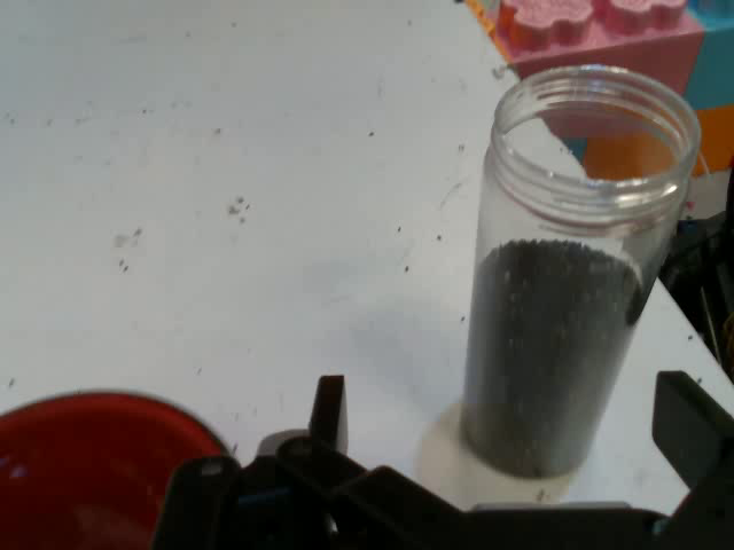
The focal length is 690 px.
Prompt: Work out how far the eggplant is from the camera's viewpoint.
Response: Not visible.

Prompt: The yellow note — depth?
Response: Yellow note not visible.

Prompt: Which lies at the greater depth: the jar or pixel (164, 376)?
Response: Pixel (164, 376).

